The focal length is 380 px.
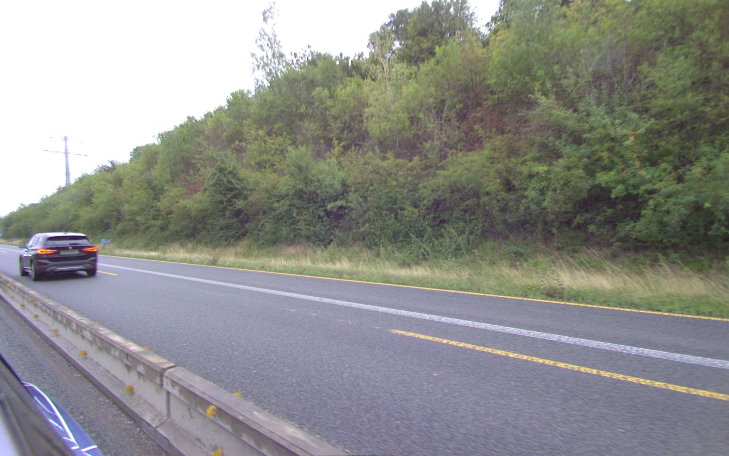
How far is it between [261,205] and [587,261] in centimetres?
1610

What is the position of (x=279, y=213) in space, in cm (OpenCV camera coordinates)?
(-411, -68, 1953)

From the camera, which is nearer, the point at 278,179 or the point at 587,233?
the point at 587,233

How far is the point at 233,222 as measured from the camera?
2291 centimetres

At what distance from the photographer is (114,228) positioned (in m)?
38.8

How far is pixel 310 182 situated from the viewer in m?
18.9

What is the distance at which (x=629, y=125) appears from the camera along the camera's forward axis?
10333 mm

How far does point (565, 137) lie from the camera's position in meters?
12.6

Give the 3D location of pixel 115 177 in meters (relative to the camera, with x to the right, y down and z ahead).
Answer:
(-34.12, -6.70, 53.19)

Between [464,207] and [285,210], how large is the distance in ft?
30.0

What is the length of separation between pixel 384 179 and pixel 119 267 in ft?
31.8

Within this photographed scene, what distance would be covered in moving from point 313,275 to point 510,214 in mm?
6680

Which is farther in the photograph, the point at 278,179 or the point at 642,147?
the point at 278,179

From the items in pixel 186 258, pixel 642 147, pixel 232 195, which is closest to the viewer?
pixel 642 147

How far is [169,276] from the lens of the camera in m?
14.0

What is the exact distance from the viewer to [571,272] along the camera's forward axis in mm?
9880

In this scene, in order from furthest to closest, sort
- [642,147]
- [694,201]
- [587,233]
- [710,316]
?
[587,233] → [642,147] → [694,201] → [710,316]

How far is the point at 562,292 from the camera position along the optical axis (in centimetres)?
815

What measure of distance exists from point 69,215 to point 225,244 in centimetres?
4768

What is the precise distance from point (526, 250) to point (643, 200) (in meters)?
3.40

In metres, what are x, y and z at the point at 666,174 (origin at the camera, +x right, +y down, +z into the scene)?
(7.89, -1.31, 9.73)

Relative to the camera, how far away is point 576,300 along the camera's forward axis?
25.4 ft

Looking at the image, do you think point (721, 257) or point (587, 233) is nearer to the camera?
point (721, 257)
